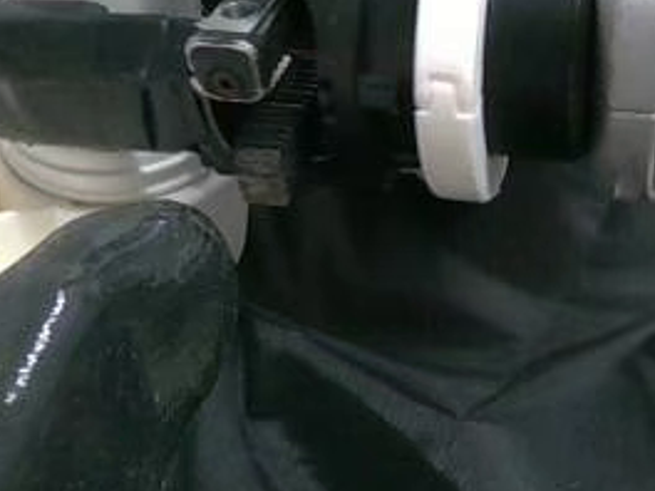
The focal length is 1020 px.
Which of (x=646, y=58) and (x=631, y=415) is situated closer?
(x=646, y=58)

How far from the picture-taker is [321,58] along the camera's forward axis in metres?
0.170

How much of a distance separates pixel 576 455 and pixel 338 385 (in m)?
0.048

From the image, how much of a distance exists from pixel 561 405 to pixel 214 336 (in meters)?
0.118

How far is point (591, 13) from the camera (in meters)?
0.158

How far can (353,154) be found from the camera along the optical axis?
18.2 centimetres

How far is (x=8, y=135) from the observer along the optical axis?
19.8 centimetres

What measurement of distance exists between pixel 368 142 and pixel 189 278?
0.296 feet

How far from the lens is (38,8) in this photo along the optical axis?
18.7 cm

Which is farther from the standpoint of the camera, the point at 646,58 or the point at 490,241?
the point at 490,241

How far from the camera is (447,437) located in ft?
0.636

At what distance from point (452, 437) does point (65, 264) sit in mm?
127

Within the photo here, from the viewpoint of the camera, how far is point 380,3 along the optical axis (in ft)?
0.539

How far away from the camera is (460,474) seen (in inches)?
7.41

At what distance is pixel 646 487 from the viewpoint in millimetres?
189

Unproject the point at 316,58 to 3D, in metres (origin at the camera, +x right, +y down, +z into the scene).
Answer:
(-0.002, -0.032, 0.172)

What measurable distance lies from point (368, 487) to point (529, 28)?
0.087 meters

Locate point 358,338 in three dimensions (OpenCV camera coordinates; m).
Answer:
(0.007, 0.019, 0.211)

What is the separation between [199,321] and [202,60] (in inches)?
2.92

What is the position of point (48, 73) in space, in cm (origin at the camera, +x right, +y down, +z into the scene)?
(-4.9, -3.1, 18.2)
